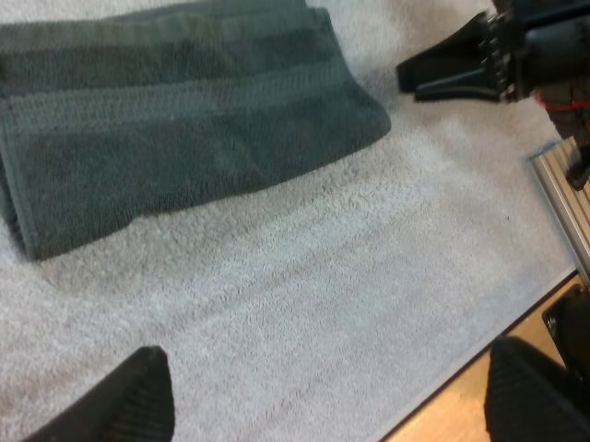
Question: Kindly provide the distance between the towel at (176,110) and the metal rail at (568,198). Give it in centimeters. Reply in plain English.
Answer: 40.9 cm

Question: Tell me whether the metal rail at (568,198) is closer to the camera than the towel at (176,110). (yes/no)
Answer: No

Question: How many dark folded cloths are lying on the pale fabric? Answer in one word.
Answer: One

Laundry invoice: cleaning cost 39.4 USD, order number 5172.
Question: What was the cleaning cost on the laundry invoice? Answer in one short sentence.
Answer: The cleaning cost was 39.4 USD.

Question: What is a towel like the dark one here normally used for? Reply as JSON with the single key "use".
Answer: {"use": "drying things"}

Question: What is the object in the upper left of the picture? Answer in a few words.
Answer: A dark folded towel

